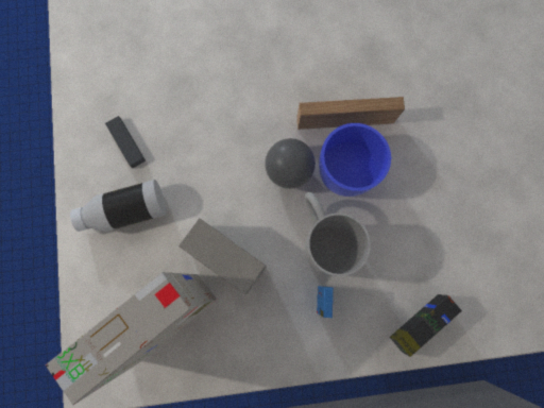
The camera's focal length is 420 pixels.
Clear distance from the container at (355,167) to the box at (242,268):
133 mm
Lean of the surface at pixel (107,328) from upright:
90 degrees
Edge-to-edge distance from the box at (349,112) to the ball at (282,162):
28 mm
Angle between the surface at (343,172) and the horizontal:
0 degrees
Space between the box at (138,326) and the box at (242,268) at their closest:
19 mm
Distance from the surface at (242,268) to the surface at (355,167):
217 mm
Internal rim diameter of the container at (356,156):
81 mm
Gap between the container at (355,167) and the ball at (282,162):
6 mm
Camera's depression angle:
80 degrees
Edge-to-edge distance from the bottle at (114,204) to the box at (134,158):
33 mm
